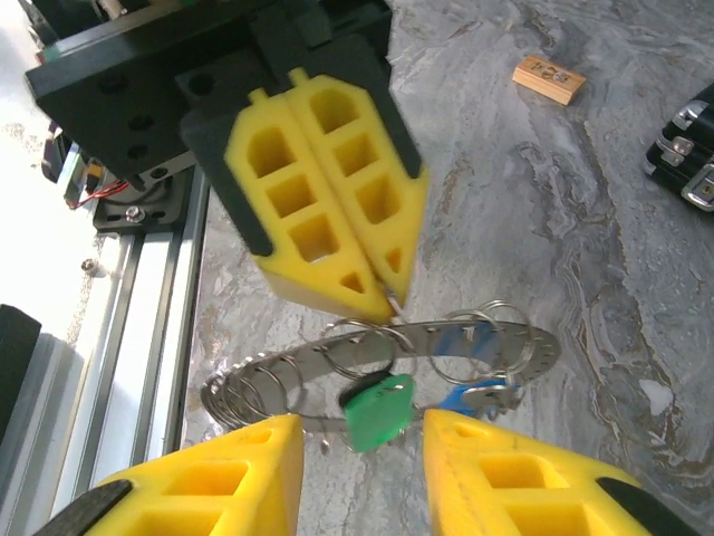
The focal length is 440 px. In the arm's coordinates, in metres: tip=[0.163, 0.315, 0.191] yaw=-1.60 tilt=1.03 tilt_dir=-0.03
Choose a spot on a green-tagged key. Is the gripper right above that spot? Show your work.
Green-tagged key: at (377, 408)
Spot straight below the gripper: (359, 510)
Error right in the picture ≈ 0.005 m
Error up in the picture ≈ 0.013 m
Picture right, in the arm's axes = (cos(yaw), sin(yaw)) = (cos(-1.60), sin(-1.60)) = (-0.029, -1.000)
Picture up, in the arm's axes = (-sin(yaw), cos(yaw)) = (1.000, -0.029)
Move = error right × picture right + error up × picture up = 0.005 × (-0.029, -1.000) + 0.013 × (1.000, -0.029) = (0.013, -0.005) m
Target = tip + move = (0.163, 0.315) + (0.013, -0.005) = (0.176, 0.310) m
Length of the move = √(0.013² + (-0.005)²) = 0.014 m
Lined up (within 0.02 m)? 0.014 < 0.02, so yes
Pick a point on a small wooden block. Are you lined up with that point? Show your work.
Small wooden block: at (549, 78)
Spot straight below the gripper: (359, 510)
Error right in the picture ≈ 0.182 m
Error up in the picture ≈ 0.349 m
Picture right, in the arm's axes = (cos(yaw), sin(yaw)) = (cos(-1.60), sin(-1.60)) = (-0.029, -1.000)
Picture up, in the arm's axes = (-sin(yaw), cos(yaw)) = (1.000, -0.029)
Move = error right × picture right + error up × picture up = 0.182 × (-0.029, -1.000) + 0.349 × (1.000, -0.029) = (0.344, -0.192) m
Target = tip + move = (0.163, 0.315) + (0.344, -0.192) = (0.507, 0.123) m
Length of the move = √(0.344² + (-0.192)²) = 0.394 m
Lined up (within 0.02 m)? 0.394 ≥ 0.02, so no
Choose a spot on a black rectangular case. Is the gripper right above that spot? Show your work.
Black rectangular case: at (686, 156)
Spot straight below the gripper: (359, 510)
Error right in the picture ≈ 0.240 m
Error up in the picture ≈ 0.217 m
Picture right, in the arm's axes = (cos(yaw), sin(yaw)) = (cos(-1.60), sin(-1.60)) = (-0.029, -1.000)
Picture up, in the arm's axes = (-sin(yaw), cos(yaw)) = (1.000, -0.029)
Move = error right × picture right + error up × picture up = 0.240 × (-0.029, -1.000) + 0.217 × (1.000, -0.029) = (0.210, -0.246) m
Target = tip + move = (0.163, 0.315) + (0.210, -0.246) = (0.373, 0.069) m
Length of the move = √(0.210² + (-0.246)²) = 0.323 m
Lined up (within 0.02 m)? 0.323 ≥ 0.02, so no
